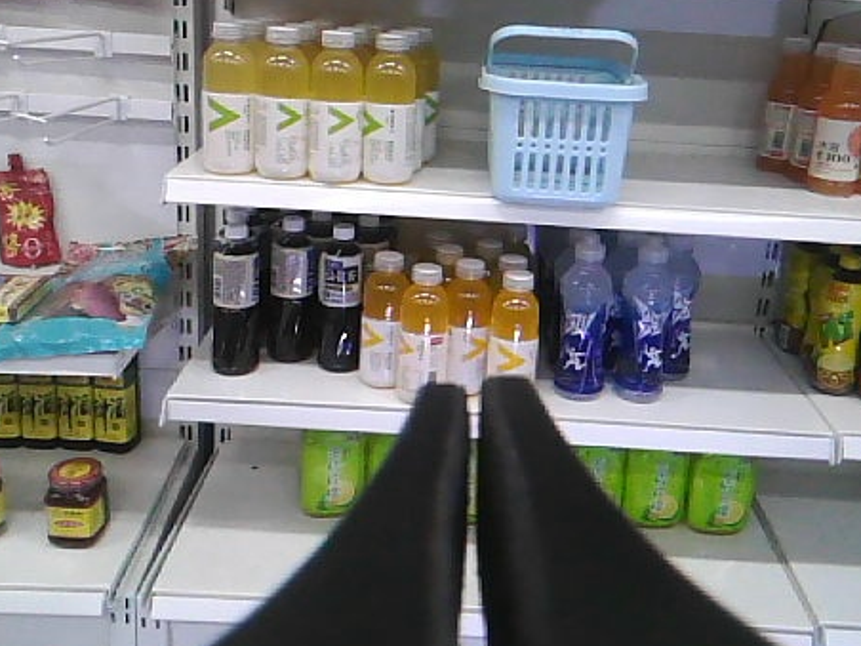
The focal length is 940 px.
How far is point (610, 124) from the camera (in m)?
1.085
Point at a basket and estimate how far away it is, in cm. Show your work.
Location: (560, 121)
Edge pixels: (488, 113), (633, 121)
Apparent size = √((633 - 488)² + (121 - 113)²) = 145 px
True size ≈ 16.8 cm
Distance from the camera = focal length · true size / apparent size = 940 · 16.8 / 145 = 108.9 cm
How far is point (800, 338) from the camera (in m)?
1.452
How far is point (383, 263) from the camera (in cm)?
124.6
